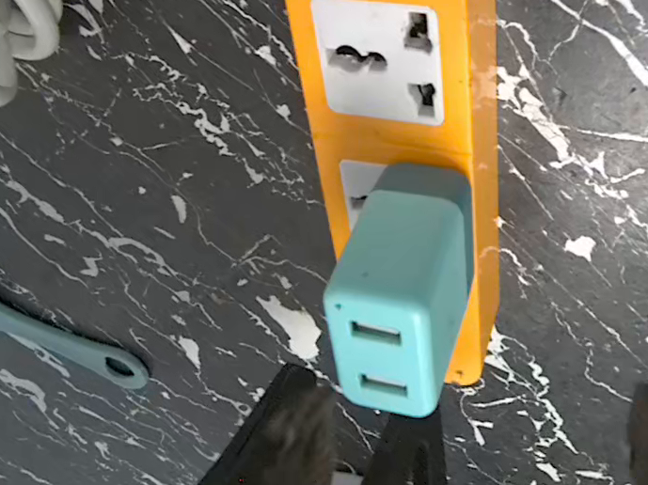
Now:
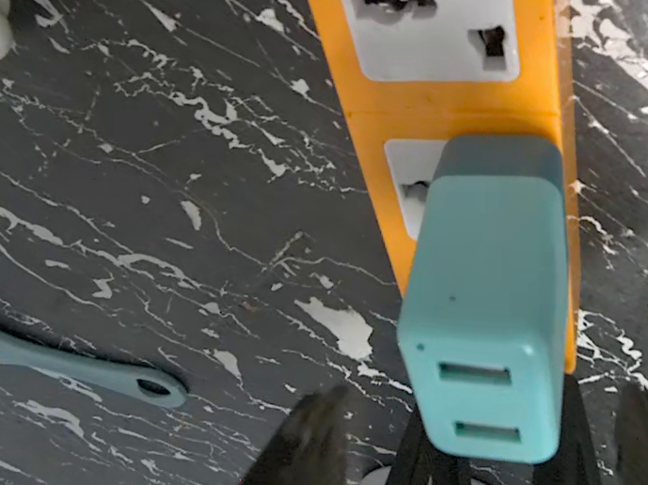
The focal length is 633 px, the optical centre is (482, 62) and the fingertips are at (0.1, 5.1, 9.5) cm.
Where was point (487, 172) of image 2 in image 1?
[412, 192]
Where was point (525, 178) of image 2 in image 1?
[439, 199]
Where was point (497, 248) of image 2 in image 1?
[405, 242]
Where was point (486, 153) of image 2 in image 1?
[413, 178]
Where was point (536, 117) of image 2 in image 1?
[453, 156]
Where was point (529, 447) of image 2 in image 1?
[413, 401]
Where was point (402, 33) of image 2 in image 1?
[360, 79]
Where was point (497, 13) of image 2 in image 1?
[429, 74]
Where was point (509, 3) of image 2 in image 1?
[438, 68]
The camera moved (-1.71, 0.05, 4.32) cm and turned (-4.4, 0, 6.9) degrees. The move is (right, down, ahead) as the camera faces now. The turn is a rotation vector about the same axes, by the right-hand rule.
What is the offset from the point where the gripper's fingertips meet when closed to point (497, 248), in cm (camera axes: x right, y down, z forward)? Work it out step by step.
In image 1: (405, 242)
Lens distortion: small
Without the rotation = (405, 242) rotated by (4.4, 0, -6.9) degrees = (425, 198)
Parallax in x = 425 - 497 = -72 px
Pixels from centre = 425 - 482 = -57 px
Depth = (focal length × move right - pixels from centre × move ahead) / parallax = (633 × (-1.71) - (-57) × 4.32) / (-72) = (-1082.43 - (-246.24)) / (-72) = -836.19 / (-72) = 11.6 cm
Right of the camera ≈ 0.3 cm
Down from the camera ≈ 3.2 cm
From the fingertips = (right, down, depth) - fingertips = (0.3, 3.2, 11.6) - (0.1, 5.1, 9.5) = (0.2, -1.9, 2.1) cm
Between the fingers? no
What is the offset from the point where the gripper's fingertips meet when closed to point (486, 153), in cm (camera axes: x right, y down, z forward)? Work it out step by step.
In image 1: (413, 178)
Lens distortion: small
Without the rotation = (413, 178) rotated by (4.4, 0, -6.9) degrees = (425, 136)
Parallax in x = 425 - 486 = -61 px
Pixels from centre = 425 - 482 = -57 px
Depth = (focal length × move right - pixels from centre × move ahead) / parallax = (633 × (-1.71) - (-57) × 4.32) / (-61) = (-1082.43 - (-246.24)) / (-61) = -836.19 / (-61) = 13.7 cm
Right of the camera ≈ 0.1 cm
Down from the camera ≈ 1.8 cm
From the fingertips = (right, down, depth) - fingertips = (0.1, 1.8, 13.7) - (0.1, 5.1, 9.5) = (0.0, -3.3, 4.2) cm
Between the fingers? no
